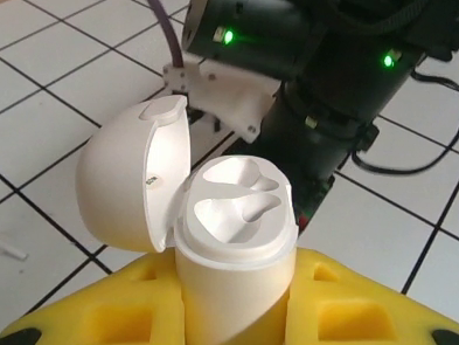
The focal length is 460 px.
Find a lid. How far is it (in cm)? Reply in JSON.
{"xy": [134, 164], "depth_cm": 7.1}
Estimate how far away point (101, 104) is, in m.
0.485
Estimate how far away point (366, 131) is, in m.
0.275
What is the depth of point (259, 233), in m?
0.075
